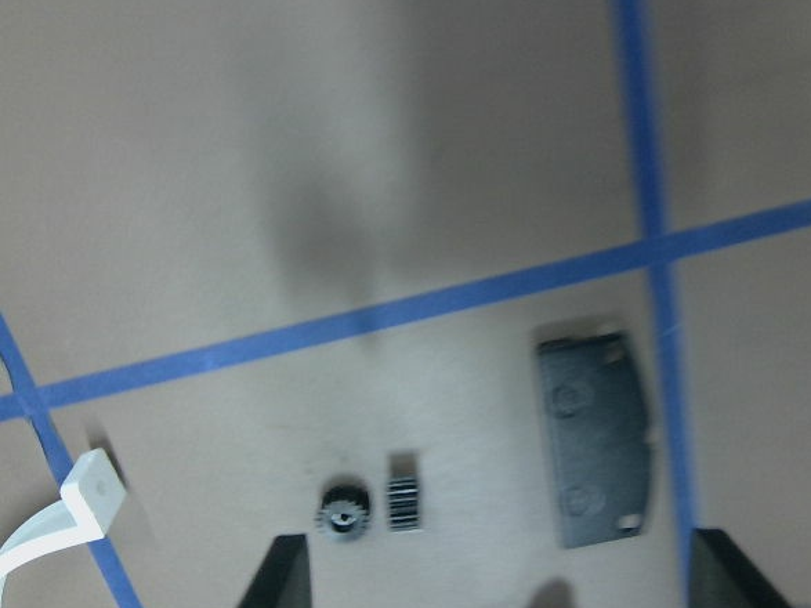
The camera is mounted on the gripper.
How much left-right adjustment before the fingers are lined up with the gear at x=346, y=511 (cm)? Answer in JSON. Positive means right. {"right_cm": -5.3}
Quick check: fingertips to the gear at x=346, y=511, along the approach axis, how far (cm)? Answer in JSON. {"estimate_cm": 9.1}
